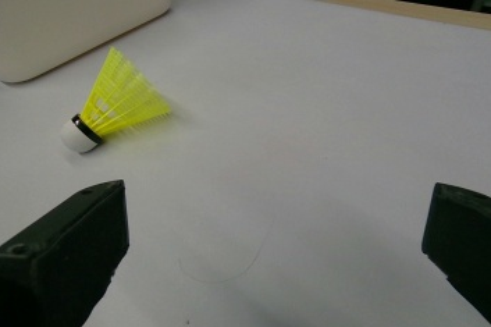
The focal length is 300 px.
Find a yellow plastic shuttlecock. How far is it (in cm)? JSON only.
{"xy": [124, 103], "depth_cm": 22.7}
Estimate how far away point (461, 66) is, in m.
0.263
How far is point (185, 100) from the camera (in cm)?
27.5
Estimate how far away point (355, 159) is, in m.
0.203
